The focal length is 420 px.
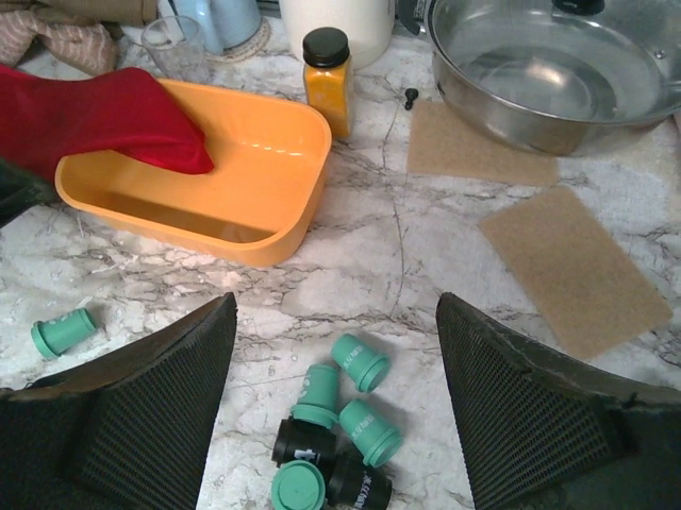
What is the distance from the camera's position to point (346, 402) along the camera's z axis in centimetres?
33.6

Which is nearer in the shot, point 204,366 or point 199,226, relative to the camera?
point 204,366

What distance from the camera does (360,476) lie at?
0.289 m

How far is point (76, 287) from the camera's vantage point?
0.402 meters

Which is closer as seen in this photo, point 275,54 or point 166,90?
point 166,90

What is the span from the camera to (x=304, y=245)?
0.405 meters

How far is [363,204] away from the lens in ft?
1.384

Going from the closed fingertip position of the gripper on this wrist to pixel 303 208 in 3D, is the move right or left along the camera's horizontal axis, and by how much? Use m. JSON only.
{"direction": "left", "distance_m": 0.027}

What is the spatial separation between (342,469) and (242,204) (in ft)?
0.866

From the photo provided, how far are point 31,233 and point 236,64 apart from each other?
0.307 m

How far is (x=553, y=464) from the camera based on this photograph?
0.067 meters

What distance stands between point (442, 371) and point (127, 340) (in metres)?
0.279

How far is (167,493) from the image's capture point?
0.093 m

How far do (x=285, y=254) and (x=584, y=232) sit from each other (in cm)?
27.9

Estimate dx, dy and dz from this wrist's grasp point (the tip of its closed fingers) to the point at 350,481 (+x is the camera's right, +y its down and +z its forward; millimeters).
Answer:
(11, 137, 137)

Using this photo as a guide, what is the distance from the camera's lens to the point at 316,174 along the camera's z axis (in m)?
0.359

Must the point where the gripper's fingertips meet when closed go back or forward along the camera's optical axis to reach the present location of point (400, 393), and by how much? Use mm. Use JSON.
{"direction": "forward", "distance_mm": 190}

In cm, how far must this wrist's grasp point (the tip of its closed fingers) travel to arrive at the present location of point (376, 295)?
23.2

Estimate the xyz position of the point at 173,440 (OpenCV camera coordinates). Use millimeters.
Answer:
(-39, 43, 96)

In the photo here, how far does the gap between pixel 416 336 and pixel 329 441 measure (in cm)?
11.3

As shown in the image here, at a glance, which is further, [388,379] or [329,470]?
[388,379]

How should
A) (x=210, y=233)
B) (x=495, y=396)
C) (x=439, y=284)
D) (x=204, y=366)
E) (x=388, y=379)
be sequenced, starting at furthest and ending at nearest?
(x=210, y=233), (x=439, y=284), (x=388, y=379), (x=204, y=366), (x=495, y=396)

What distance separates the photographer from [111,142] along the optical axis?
1.276ft

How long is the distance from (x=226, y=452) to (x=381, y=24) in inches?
18.17

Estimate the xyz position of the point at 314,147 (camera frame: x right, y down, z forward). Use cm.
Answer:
(-2.9, -11.2, 42.3)

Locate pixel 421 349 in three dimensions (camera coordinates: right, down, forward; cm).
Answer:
(6.7, 7.8, 35.3)

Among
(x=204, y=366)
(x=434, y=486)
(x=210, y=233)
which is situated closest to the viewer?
(x=204, y=366)
